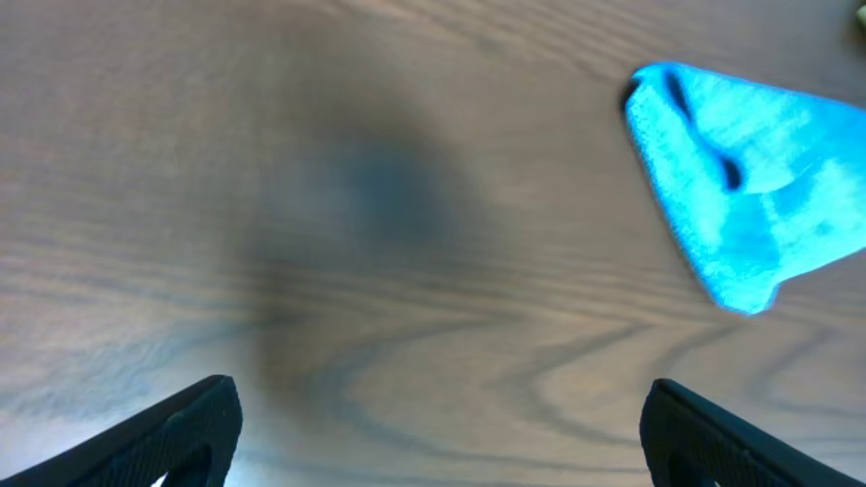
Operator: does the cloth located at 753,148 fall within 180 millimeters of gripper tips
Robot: No
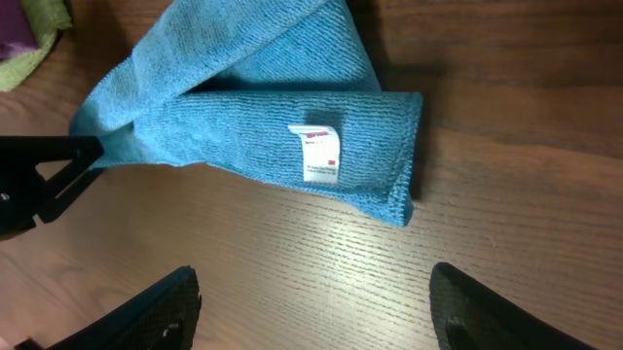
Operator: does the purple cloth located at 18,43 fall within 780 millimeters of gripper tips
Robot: Yes
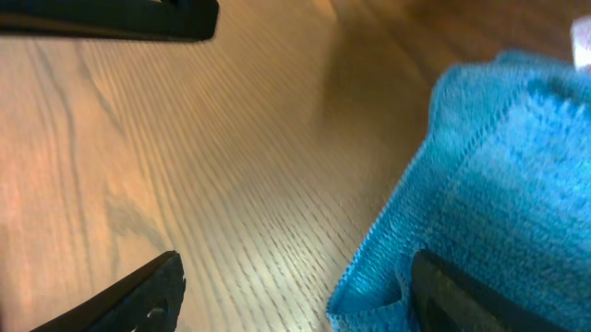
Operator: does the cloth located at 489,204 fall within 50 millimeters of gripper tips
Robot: No
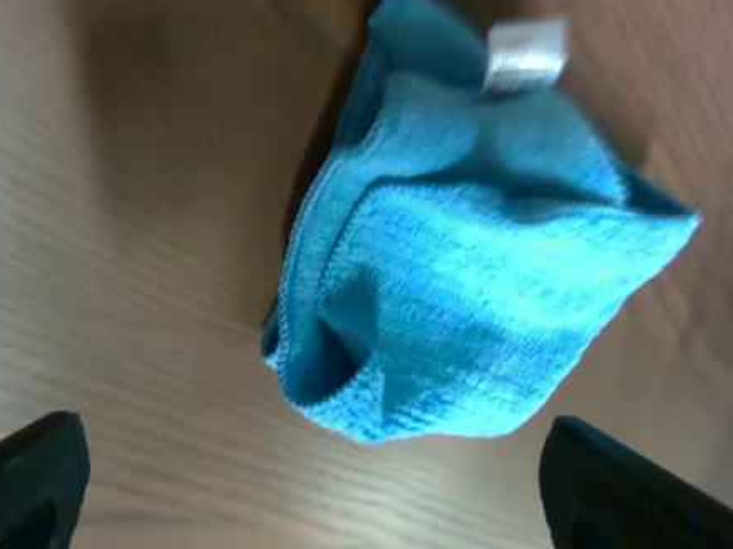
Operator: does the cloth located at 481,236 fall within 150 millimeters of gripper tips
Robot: Yes
